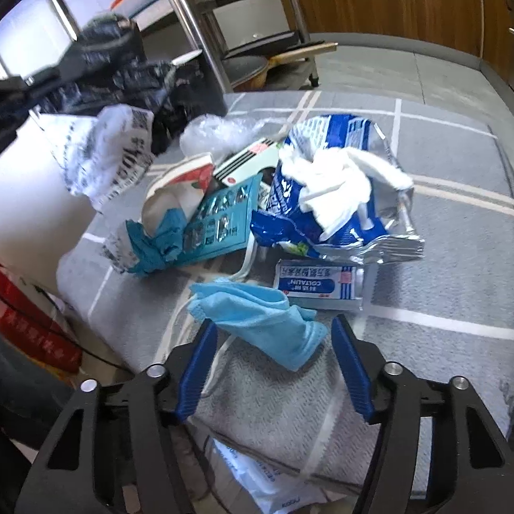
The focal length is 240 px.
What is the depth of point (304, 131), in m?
0.18
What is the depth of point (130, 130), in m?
0.11
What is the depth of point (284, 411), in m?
0.13
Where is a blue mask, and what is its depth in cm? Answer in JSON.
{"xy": [255, 314], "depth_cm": 11.1}
